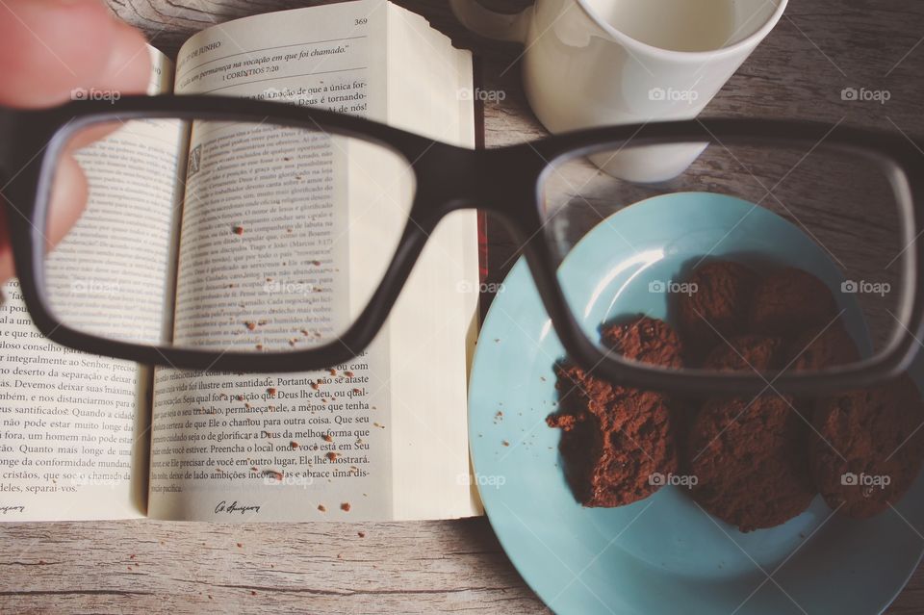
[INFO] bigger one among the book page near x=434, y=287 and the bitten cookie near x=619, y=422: book page
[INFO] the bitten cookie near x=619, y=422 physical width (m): 0.05
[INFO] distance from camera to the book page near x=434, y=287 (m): 0.31
